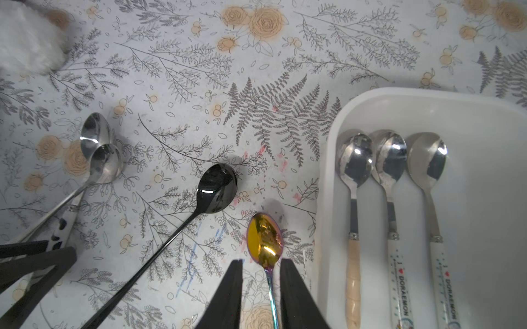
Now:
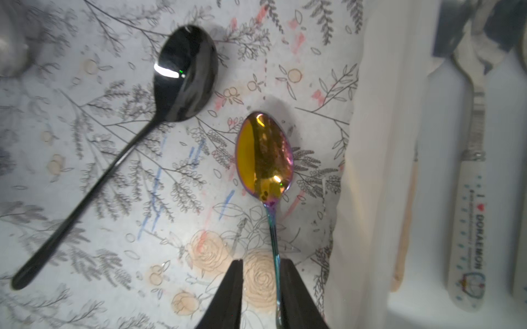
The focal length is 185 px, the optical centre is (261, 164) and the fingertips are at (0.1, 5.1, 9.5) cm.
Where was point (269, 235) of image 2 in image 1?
[268, 293]
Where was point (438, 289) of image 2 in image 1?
out of view
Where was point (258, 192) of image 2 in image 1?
[260, 261]
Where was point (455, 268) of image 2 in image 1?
[394, 315]
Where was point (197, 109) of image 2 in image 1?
[223, 208]
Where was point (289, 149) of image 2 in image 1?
[280, 232]
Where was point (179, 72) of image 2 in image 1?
[214, 190]
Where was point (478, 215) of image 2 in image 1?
[400, 276]
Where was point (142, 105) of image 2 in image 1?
[187, 202]
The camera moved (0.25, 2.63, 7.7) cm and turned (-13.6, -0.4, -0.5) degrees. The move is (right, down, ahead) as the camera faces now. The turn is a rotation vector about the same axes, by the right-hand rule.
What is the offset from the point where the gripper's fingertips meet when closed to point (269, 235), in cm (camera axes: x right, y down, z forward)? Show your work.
In image 1: (268, 293)
Lens distortion: small
With the camera's turn undone = (268, 293) rotated by (13.6, 0.4, 0.5) degrees = (268, 236)
Parallax in x = 268 - 269 = -1 px, too small to triangulate
Depth ≈ 12.3 cm
Right of the camera ≈ 0.6 cm
Down from the camera ≈ 4.4 cm
From the fingertips = (right, down, depth) - fingertips = (0.6, 4.4, 12.3) - (0.1, 5.1, 9.5) = (0.5, -0.7, 2.8) cm
Between the fingers? no
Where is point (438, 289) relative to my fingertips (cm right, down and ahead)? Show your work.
In image 1: out of view, so can't triangulate
Depth ≈ 11.8 cm
Right of the camera ≈ 11.4 cm
Down from the camera ≈ 7.5 cm
From the fingertips = (right, down, depth) - fingertips = (11.4, 7.5, 11.8) - (0.1, 5.1, 9.5) = (11.3, 2.4, 2.3) cm
Between the fingers? no
